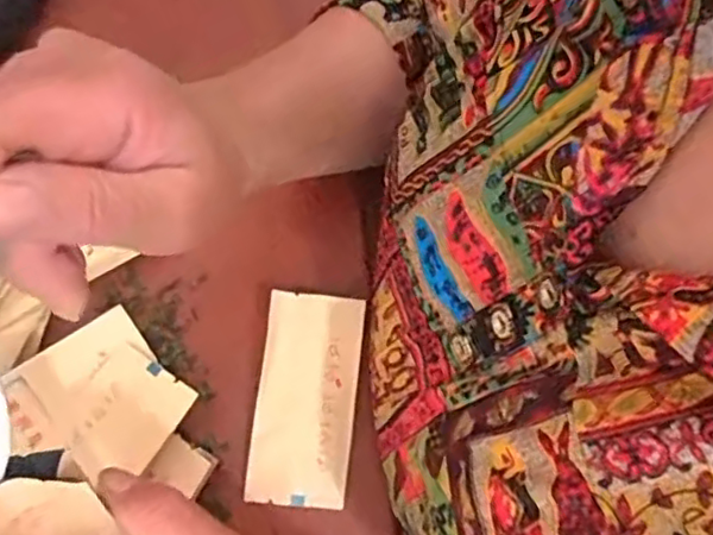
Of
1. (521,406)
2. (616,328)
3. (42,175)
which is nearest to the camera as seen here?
(42,175)

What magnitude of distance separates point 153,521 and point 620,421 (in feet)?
0.532

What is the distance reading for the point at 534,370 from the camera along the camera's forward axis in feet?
0.837

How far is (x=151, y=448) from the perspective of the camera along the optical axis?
35.8 cm

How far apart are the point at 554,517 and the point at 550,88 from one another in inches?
5.48

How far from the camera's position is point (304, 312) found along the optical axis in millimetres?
390

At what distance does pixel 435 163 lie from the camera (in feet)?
0.956

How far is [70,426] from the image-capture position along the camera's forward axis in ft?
1.191

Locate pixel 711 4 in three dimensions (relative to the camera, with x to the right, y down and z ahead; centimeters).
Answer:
(8.9, -6.6, 17.8)

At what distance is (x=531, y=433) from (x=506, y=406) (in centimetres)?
1.6

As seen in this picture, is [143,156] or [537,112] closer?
[143,156]

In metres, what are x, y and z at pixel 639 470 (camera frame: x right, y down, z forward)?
(0.080, 0.057, 0.202)

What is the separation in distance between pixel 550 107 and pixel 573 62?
0.053 feet

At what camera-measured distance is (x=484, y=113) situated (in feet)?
0.882

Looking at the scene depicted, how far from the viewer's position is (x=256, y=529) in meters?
0.374

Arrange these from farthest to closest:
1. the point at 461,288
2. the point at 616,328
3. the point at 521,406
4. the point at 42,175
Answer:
the point at 461,288, the point at 521,406, the point at 616,328, the point at 42,175

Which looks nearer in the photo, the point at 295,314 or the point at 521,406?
the point at 521,406

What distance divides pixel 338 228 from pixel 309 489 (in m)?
0.145

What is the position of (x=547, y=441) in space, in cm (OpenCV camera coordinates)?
(6.1, 5.6, 23.2)

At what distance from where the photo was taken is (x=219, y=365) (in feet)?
1.319

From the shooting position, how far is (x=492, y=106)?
26.4 cm

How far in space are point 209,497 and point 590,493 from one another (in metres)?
0.222

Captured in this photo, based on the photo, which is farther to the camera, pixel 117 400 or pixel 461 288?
pixel 117 400
